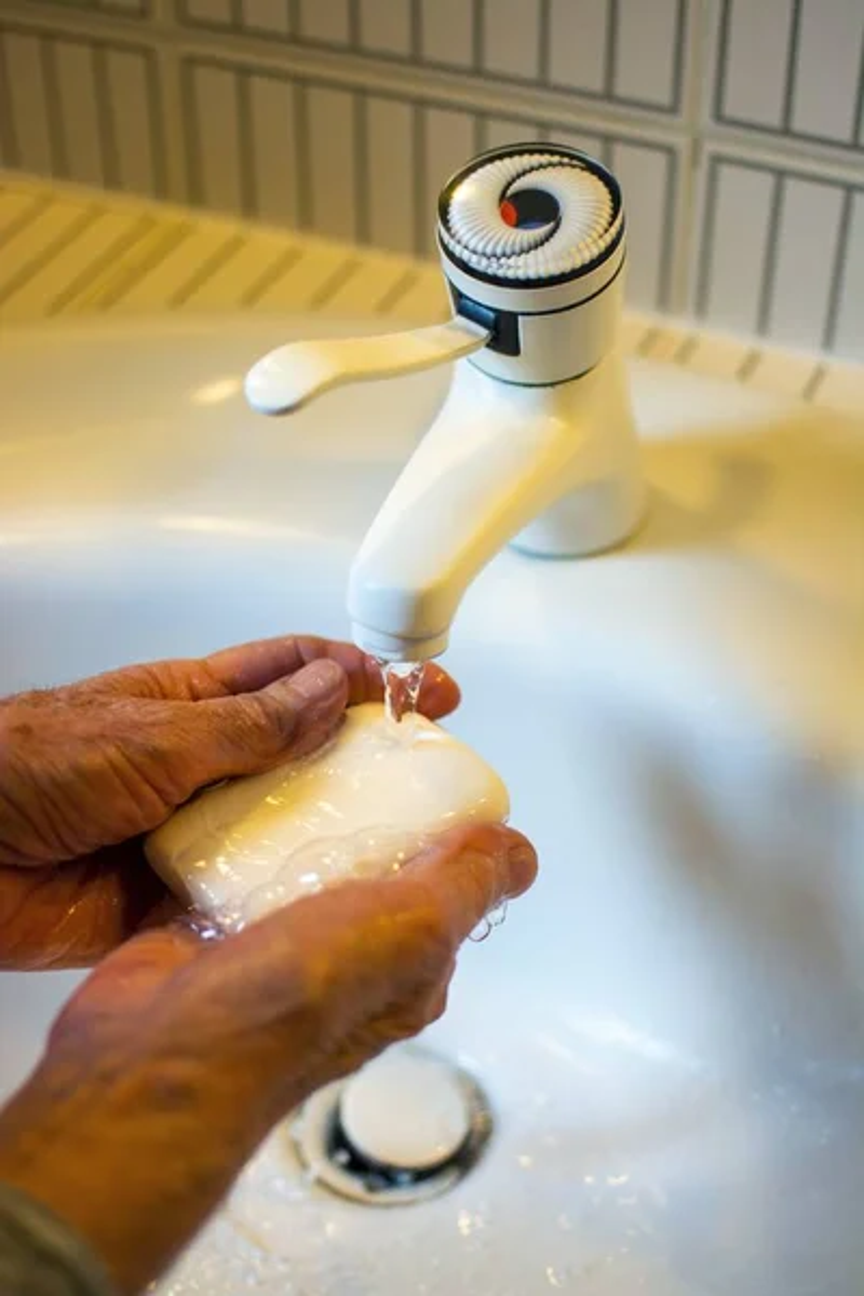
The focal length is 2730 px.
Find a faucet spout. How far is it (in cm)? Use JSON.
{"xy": [495, 500], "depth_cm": 71.2}
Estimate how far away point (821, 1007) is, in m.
0.779
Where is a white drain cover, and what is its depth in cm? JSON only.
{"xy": [405, 1111], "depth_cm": 82.7}
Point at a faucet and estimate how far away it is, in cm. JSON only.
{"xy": [502, 394], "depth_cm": 73.2}
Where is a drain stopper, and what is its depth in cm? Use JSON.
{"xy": [394, 1128], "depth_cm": 82.3}
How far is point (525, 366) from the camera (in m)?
0.721
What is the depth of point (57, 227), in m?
0.983
